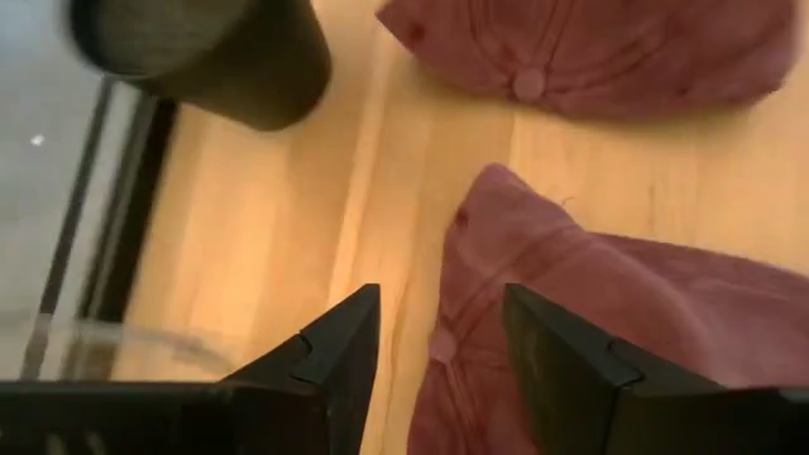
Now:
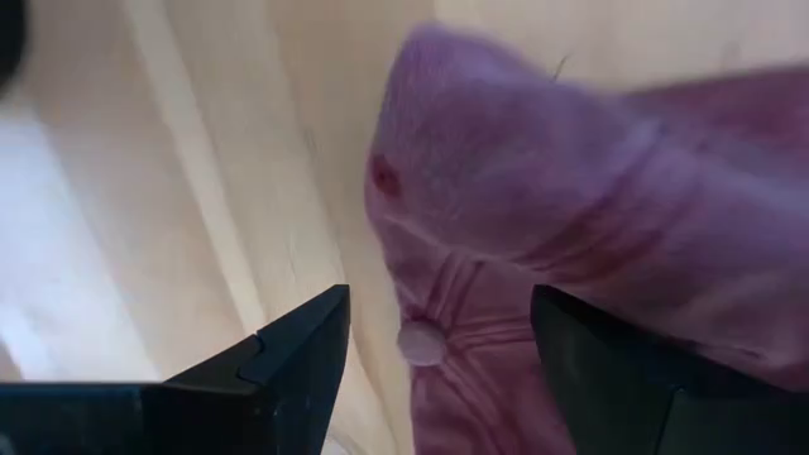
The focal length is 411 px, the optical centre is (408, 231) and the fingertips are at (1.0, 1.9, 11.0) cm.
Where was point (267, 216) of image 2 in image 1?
[379, 232]
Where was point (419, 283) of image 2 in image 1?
[455, 303]
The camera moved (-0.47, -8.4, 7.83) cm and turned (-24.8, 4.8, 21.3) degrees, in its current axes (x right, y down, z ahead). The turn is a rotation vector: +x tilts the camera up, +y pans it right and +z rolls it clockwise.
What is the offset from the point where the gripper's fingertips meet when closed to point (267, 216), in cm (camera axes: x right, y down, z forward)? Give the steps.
Match in image 1: (379, 232)
Lens distortion: small
Corrected for the turn = (379, 232) rotated by (24.8, -4.8, -21.3) degrees = (307, 65)
Shift in y = 65 − 216 = -151 px
Pixels from centre = 65 − 231 = -166 px
Depth = (focal length × move down − pixels from centre × move ahead) / shift = (411 × (-8.4) − (-166) × 7.83) / (-151) = (-3452.4 − (-1299.78)) / (-151) = -2152.62 / (-151) = 14.3 cm
Right of the camera = (x − centre x) × depth / focal length = (267 − 408) × 14.3 / 411 = -4.9 cm
Down from the camera = (y − centre y) × depth / focal length = (216 − 231) × 14.3 / 411 = -0.5 cm
Offset = (right, down, depth) − fingertips = (-4.9, -0.5, 14.3) − (1.0, 1.9, 11.0) = (-5.9, -2.4, 3.3) cm
Between the fingers? no
